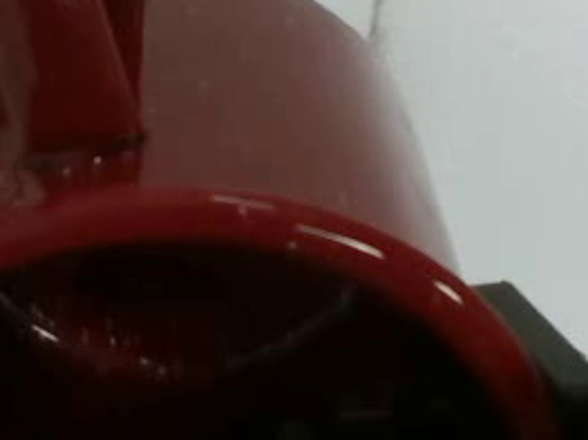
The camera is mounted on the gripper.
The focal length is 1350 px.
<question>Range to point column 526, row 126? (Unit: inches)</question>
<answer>12.8 in.</answer>
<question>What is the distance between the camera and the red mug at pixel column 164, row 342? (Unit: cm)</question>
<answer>22.9 cm.</answer>
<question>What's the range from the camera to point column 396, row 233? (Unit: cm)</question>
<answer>14.1 cm.</answer>
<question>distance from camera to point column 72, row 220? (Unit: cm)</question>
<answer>13.0 cm.</answer>
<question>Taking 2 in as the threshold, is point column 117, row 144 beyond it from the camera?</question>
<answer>Yes.</answer>
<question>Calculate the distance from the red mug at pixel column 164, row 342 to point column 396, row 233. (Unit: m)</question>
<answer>0.096 m.</answer>
